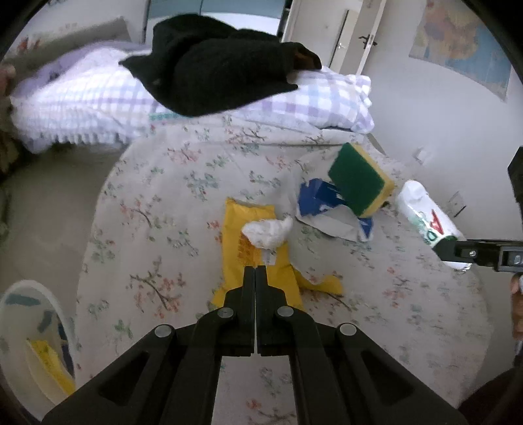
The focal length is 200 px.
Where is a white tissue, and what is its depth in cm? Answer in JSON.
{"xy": [264, 233], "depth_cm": 16.5}
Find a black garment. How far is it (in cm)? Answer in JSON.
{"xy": [204, 65], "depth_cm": 26.5}
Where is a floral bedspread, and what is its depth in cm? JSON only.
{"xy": [153, 259], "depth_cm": 16.7}
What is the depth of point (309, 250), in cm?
20.6
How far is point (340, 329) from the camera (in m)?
0.064
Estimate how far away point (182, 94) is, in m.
0.283
